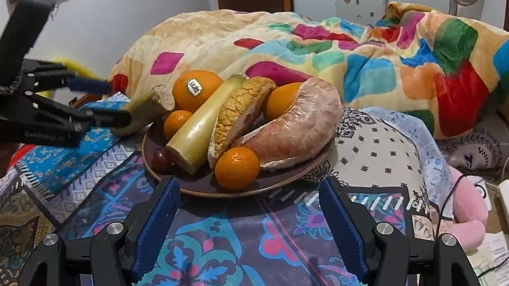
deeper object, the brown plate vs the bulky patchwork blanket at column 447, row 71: The bulky patchwork blanket
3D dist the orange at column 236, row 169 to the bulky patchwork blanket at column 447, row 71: 21.9 inches
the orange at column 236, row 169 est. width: 1.3 inches
